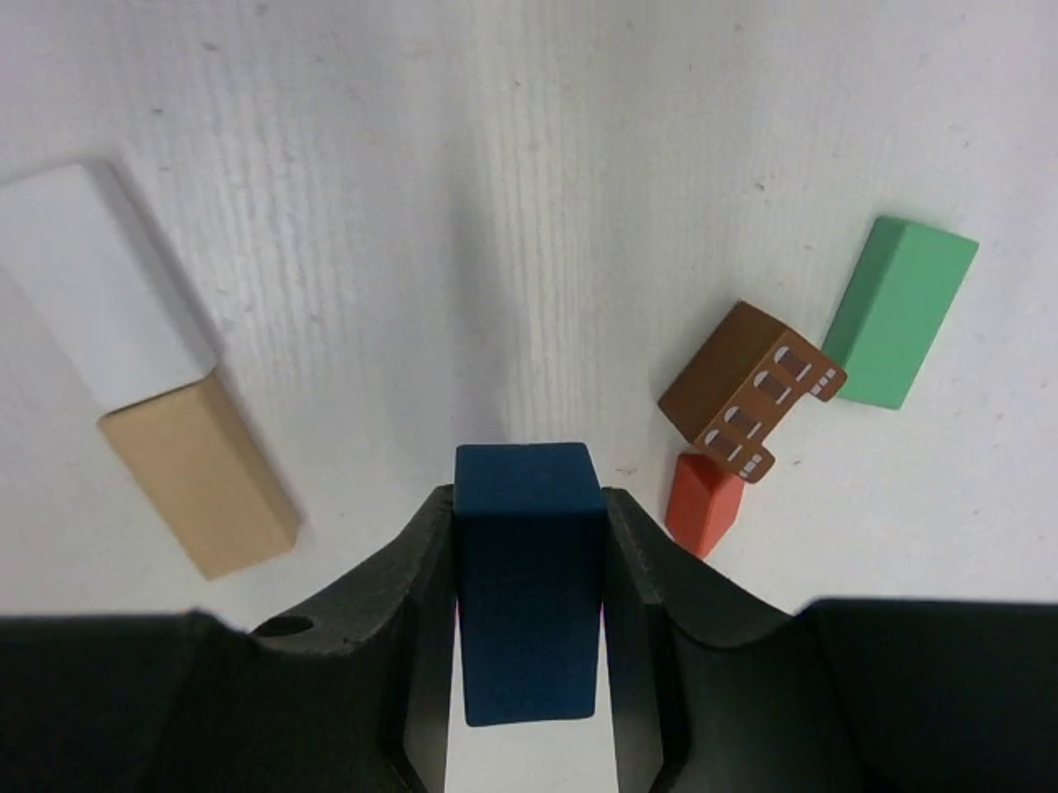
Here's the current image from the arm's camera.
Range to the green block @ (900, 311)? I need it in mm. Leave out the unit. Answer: 202
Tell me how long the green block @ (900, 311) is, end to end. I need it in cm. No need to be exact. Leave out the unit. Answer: 6
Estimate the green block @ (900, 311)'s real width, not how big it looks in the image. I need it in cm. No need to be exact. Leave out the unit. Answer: 3
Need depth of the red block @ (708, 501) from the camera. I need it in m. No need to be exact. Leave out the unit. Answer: 0.21
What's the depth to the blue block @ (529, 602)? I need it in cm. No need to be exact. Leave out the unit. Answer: 13
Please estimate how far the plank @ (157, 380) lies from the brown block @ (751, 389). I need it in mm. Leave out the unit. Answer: 163
